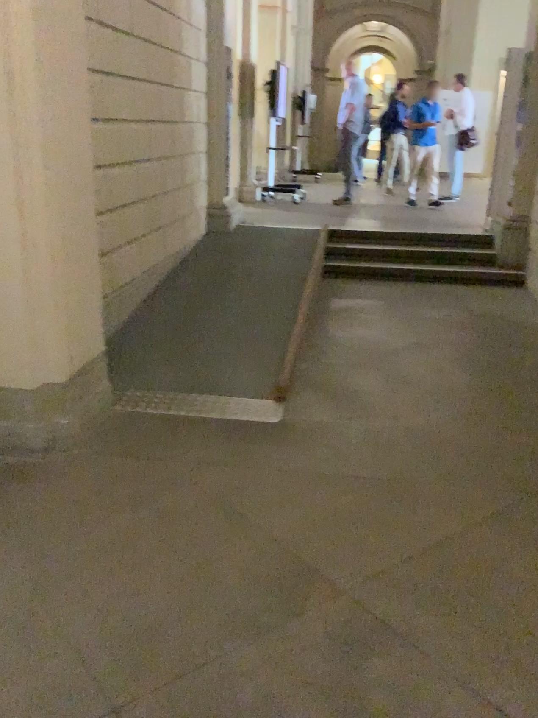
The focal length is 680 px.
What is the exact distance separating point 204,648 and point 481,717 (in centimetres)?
80

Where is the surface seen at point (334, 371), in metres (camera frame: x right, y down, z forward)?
(0.42, 0.08, 4.30)

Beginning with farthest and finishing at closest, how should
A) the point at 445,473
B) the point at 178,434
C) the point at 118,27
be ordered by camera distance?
the point at 118,27 → the point at 178,434 → the point at 445,473

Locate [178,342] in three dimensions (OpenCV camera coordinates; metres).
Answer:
(-0.60, -0.11, 4.51)

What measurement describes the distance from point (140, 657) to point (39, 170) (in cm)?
197

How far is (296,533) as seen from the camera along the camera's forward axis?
2.61 metres

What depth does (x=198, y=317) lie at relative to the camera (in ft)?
16.1

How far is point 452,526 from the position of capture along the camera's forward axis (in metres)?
2.68

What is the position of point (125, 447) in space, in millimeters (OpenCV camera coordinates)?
(-687, 423, 3241)

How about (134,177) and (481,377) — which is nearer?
(481,377)

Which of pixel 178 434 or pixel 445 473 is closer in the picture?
pixel 445 473

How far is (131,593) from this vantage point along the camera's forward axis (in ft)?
7.40

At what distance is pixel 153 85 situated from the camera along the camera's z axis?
16.2 feet

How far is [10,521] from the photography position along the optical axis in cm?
263

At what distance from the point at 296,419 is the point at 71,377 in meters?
1.18

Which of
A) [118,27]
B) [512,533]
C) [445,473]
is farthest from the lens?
[118,27]

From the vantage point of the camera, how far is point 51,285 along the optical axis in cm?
308

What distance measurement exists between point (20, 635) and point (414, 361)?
3.11m

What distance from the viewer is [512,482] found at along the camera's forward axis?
3.03 metres

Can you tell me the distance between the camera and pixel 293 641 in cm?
206

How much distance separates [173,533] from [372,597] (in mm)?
794

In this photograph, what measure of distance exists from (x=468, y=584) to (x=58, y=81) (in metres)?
2.58

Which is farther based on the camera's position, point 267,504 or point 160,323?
point 160,323
